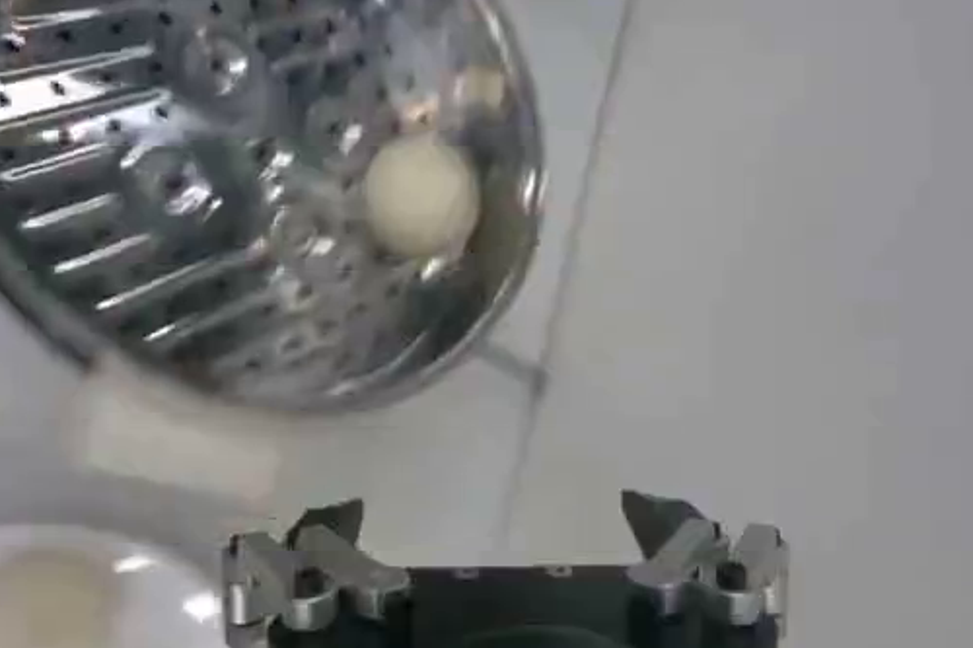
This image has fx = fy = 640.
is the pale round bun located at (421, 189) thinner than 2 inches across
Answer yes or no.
No.
